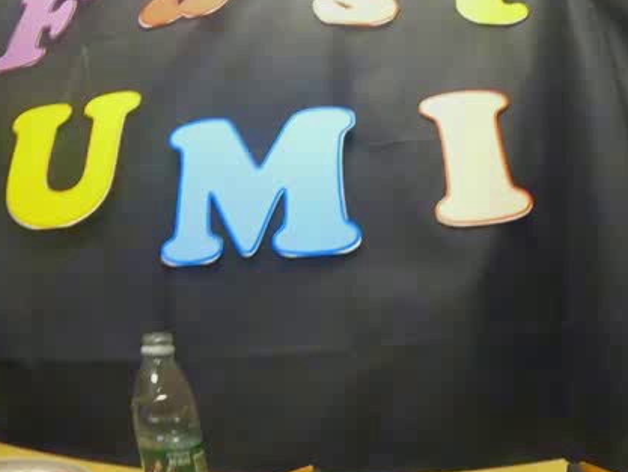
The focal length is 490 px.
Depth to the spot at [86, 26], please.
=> Maybe 40.6in.
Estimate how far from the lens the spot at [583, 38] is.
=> I'd say 29.7in.
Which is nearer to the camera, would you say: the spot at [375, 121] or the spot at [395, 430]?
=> That's the spot at [395, 430].
